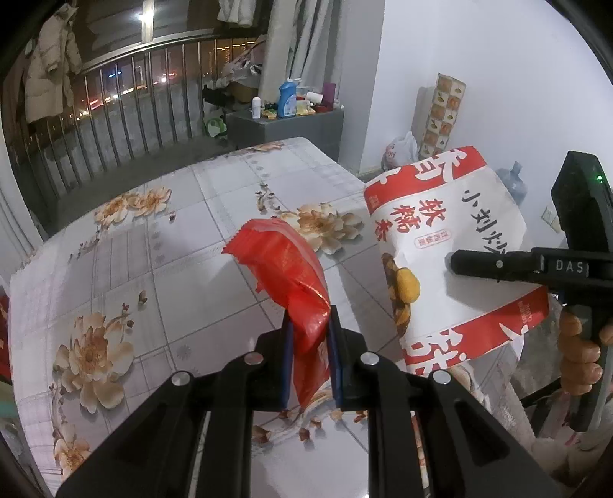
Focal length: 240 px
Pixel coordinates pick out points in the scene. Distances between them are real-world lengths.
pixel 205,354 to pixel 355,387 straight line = 15 centimeters
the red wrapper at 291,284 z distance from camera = 11 centimeters
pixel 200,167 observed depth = 38 centimeters
